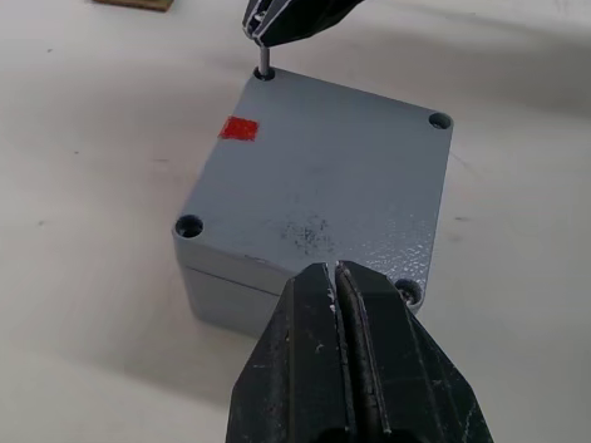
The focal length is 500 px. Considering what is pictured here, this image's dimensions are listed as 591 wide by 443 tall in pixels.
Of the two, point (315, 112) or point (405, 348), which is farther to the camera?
point (315, 112)

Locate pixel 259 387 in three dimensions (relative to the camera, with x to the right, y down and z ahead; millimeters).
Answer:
(-5, 22, 65)

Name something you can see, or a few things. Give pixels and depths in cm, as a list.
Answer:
- small screw (262, 60): 16.9 cm
- lid (321, 183): 14.8 cm

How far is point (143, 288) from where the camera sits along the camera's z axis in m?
0.180

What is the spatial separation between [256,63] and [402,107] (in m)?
0.112

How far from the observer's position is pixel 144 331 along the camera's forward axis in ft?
0.561

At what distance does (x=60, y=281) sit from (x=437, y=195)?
13.5cm

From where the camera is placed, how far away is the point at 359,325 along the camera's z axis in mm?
72

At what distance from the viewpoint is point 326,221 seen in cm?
14.0

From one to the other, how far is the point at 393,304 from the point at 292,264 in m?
0.059

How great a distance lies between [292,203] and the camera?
14.3cm

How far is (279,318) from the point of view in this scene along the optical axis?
76 millimetres

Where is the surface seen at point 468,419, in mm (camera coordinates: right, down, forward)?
(21, 24, 60)

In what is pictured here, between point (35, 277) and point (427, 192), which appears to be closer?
point (427, 192)

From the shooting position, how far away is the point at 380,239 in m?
0.139

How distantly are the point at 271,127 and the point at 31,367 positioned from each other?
0.368 ft

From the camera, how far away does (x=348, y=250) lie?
135 millimetres
